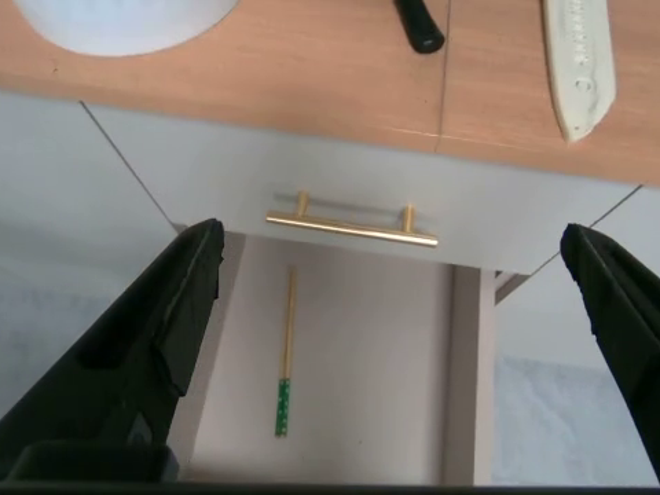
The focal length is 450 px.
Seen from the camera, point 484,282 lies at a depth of 524 mm.
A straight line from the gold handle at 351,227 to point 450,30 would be 176 mm long.
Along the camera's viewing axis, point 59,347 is 1026 mm out.
